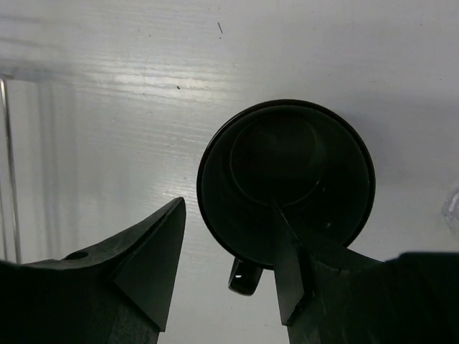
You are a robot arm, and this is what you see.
Query: Estimate where the black mug is relative to the camera in 3D, returning x, y, z in m with axes x right, y down, z forward.
Result: [0.042, 0.008, 0.225]
Query: What move, in m along the camera axes (x right, y down, z forward), would bring the gripper's fingertips exactly to the handle?
Result: [0.011, 0.046, 0.021]
